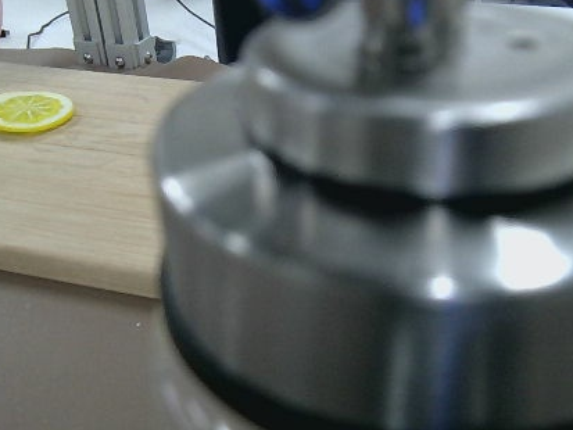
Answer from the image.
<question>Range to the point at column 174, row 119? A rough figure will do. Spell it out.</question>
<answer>four hundred twenty-three millimetres</answer>
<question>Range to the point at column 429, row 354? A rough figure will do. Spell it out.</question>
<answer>two hundred thirty-nine millimetres</answer>
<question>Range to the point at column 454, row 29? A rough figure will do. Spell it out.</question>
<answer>three hundred twenty-seven millimetres</answer>
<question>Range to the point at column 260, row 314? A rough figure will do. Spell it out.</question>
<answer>two hundred fifty-one millimetres</answer>
